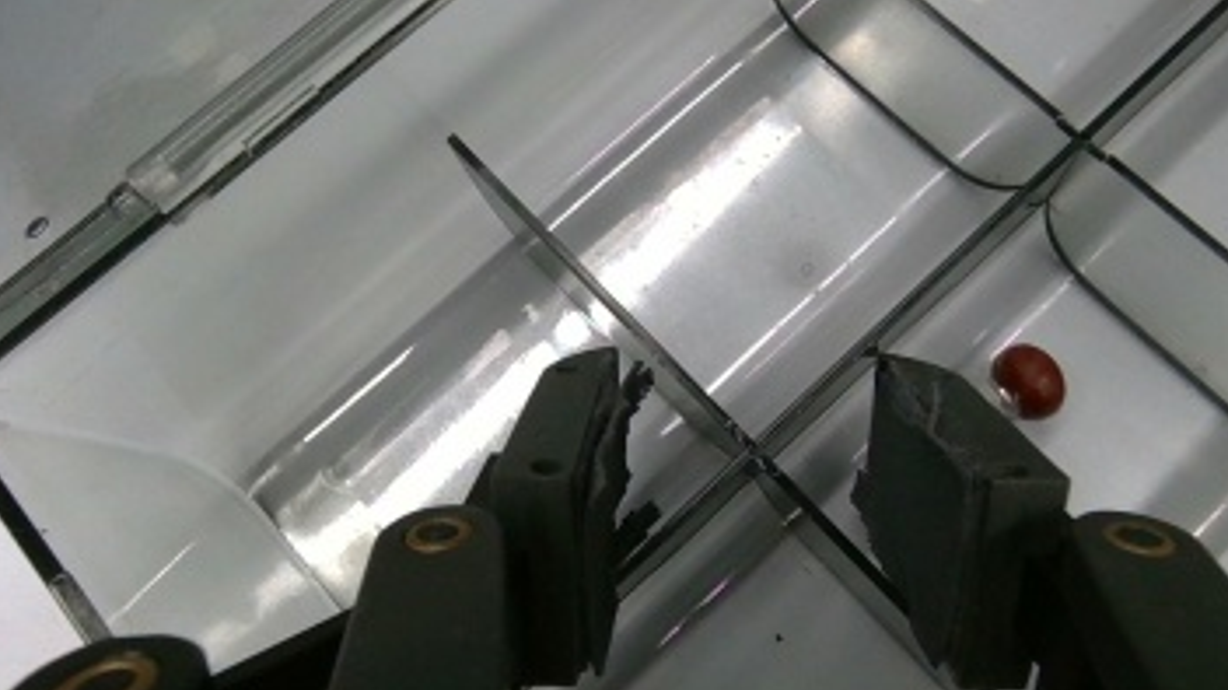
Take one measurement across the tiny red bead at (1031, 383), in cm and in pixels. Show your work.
Actual size ≈ 1.0 cm
Edges: (1001, 352), (1055, 407)
Size in pixels = √((1055 - 1001)² + (407 - 352)²) = 77 px
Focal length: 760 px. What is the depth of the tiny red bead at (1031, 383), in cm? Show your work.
Depth = focal length · actual size / size in pixels = 760 · 1.0 / 77 = 9.9 cm
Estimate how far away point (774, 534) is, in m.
0.113
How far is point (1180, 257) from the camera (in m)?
0.118
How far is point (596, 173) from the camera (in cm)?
12.7
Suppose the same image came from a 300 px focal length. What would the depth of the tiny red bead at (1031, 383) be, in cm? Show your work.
Depth = focal length · actual size / size in pixels = 300 · 1.0 / 77 = 3.9 cm
